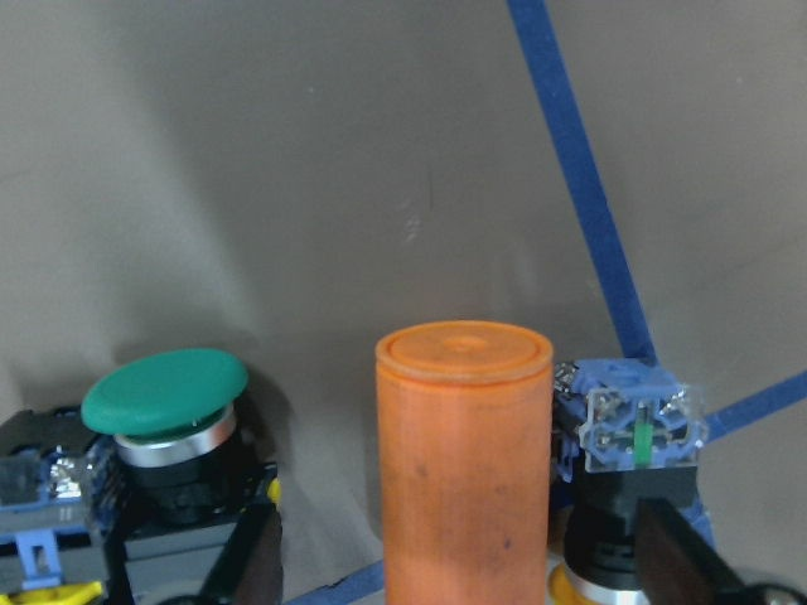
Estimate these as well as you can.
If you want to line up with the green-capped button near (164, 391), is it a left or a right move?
left
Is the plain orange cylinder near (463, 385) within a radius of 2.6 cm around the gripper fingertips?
no
